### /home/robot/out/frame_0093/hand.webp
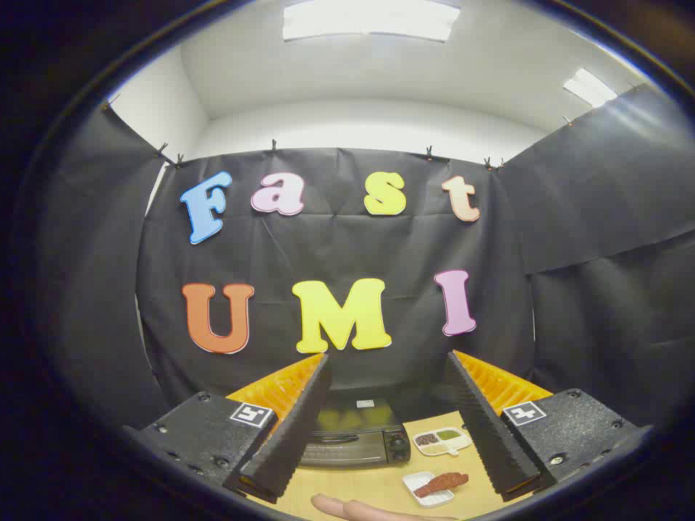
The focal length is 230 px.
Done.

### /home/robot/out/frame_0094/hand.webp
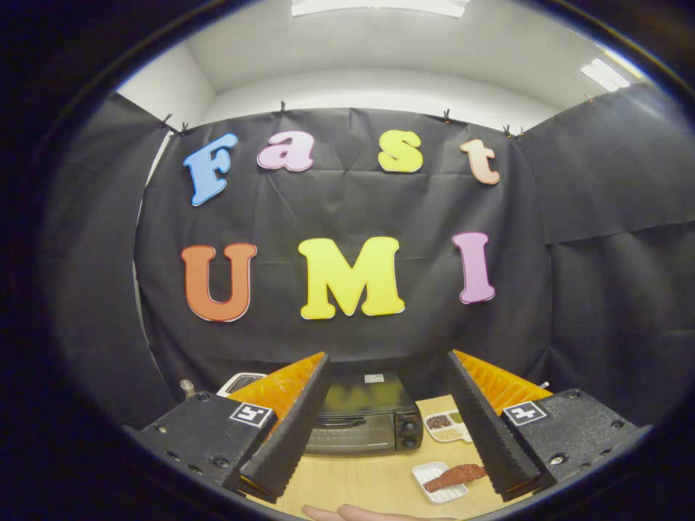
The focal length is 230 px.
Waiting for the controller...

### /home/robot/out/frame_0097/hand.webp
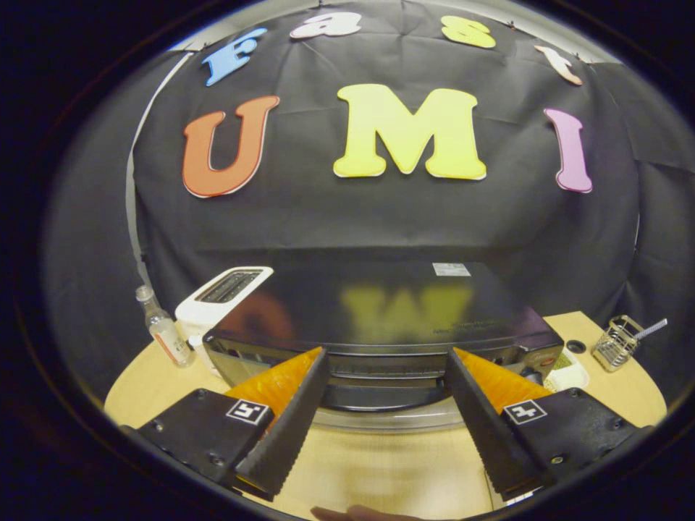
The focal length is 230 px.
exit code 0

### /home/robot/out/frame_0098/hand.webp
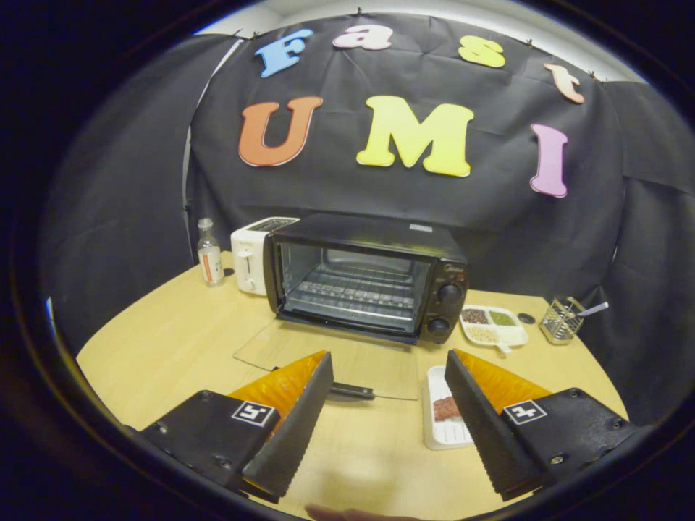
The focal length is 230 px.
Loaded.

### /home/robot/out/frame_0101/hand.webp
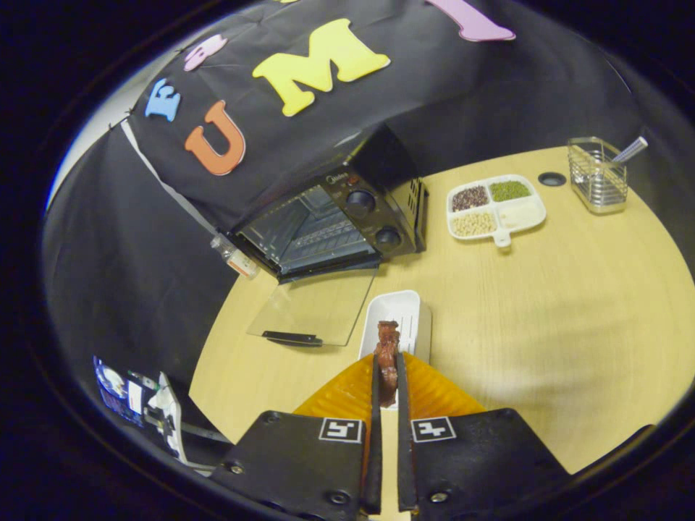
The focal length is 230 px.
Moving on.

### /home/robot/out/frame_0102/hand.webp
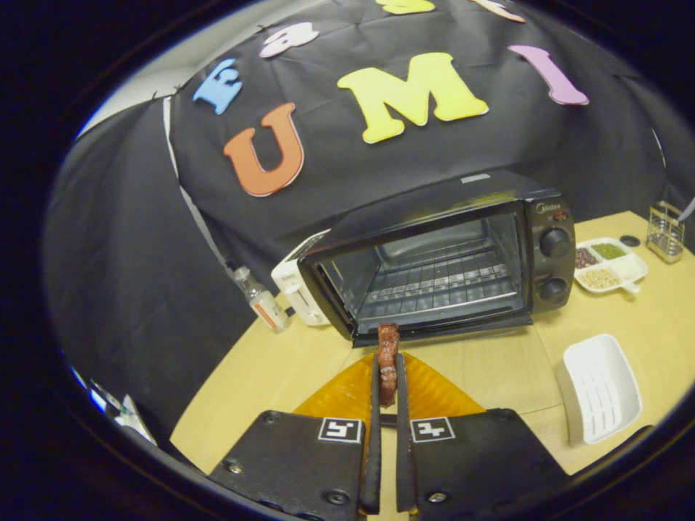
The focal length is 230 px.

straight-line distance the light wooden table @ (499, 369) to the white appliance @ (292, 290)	381 mm
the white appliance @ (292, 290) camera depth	443 mm
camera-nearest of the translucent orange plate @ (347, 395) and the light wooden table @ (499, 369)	The translucent orange plate
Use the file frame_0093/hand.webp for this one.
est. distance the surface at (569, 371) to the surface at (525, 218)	893 mm
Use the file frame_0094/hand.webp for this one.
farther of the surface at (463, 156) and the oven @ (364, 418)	The surface at (463, 156)
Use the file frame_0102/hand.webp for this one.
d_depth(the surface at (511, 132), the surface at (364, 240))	126 mm
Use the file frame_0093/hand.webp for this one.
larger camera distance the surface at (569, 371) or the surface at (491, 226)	The surface at (491, 226)
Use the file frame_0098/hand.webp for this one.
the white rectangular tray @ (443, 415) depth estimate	221 mm
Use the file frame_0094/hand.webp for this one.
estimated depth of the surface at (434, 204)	833 mm
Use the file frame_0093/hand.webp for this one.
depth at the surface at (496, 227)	974 mm
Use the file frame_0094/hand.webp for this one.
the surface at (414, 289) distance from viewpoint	770 mm
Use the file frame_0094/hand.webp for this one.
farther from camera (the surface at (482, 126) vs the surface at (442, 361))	The surface at (482, 126)
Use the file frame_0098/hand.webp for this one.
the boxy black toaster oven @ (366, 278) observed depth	566 mm
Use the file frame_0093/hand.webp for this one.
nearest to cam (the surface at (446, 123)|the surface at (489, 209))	The surface at (489, 209)
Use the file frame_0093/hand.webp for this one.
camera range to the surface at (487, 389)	81 mm
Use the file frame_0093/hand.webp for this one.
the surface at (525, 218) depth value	899 mm
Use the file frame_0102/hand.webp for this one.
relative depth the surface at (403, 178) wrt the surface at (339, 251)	269 mm
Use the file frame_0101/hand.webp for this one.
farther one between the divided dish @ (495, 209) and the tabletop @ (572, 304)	The divided dish
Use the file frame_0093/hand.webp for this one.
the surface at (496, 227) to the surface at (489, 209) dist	127 mm
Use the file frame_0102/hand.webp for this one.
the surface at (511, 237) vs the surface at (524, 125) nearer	The surface at (511, 237)
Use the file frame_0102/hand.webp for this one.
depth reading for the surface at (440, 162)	510 mm
